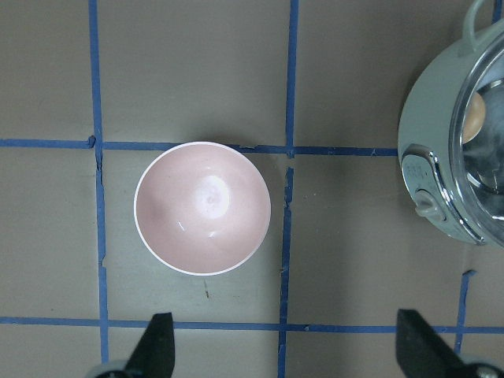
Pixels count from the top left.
Centering the claw on the pink bowl at 203,206 means moving it three inches left and zero inches up.
In the left-right direction, the tan egg at 476,112 is displaced from the claw by nine inches right.
In the wrist view, the vertical jog that puts the tool tip in line with the tan egg at 476,112 is five inches up.
Ignoring sideways offset, the pink bowl at 203,206 is ahead of the fingertips along the gripper's axis by twelve inches.
The tan egg at 476,112 lies ahead of the gripper tips, along the gripper axis, by nine inches.
